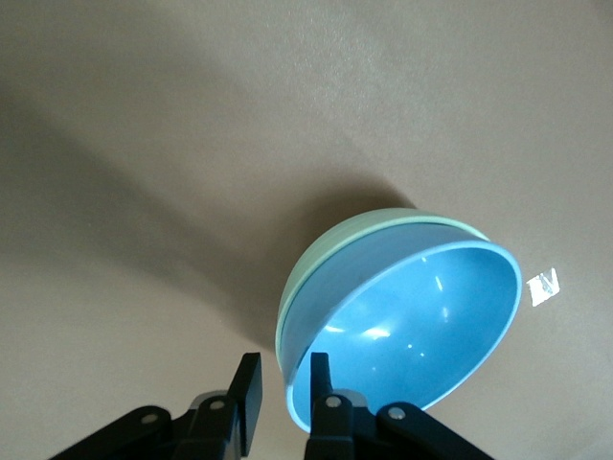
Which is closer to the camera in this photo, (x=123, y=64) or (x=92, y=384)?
(x=123, y=64)

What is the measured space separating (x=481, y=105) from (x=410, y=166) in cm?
5.3

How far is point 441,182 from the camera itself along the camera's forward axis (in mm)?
233

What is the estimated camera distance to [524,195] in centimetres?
25.1

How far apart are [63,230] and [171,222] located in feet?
0.183

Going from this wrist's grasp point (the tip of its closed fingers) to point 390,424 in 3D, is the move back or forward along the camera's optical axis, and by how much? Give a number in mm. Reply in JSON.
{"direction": "back", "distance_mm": 59}

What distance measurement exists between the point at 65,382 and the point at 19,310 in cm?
6.2

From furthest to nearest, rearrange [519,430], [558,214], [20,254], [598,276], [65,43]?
[519,430] → [598,276] → [558,214] → [20,254] → [65,43]

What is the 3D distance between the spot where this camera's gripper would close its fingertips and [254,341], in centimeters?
10.0

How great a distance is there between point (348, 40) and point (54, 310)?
0.735 feet

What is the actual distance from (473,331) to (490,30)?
0.172 meters

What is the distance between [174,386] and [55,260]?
4.71 inches

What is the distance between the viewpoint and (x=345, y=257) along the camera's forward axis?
16.5 centimetres

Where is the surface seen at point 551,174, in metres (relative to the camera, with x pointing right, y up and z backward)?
(0.163, 0.040, -0.248)

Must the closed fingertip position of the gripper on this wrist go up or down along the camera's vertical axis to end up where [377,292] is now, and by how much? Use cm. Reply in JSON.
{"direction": "up", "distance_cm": 2.4}

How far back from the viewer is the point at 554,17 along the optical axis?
0.662 feet

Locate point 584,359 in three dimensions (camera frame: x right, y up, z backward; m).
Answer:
(0.264, -0.121, -0.353)

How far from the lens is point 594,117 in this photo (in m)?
0.235

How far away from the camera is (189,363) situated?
0.840ft

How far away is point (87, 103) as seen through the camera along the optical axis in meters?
0.174

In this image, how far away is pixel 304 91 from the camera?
7.56 inches

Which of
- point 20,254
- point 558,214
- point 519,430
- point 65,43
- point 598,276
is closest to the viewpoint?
point 65,43

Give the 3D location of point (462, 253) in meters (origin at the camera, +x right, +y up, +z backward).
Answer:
(0.086, -0.011, -0.209)

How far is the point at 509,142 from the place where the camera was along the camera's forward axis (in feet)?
0.755

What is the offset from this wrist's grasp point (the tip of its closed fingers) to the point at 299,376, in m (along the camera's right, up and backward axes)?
(0.005, -0.009, -0.022)

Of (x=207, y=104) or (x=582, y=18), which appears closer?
(x=207, y=104)

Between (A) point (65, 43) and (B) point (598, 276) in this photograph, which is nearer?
(A) point (65, 43)
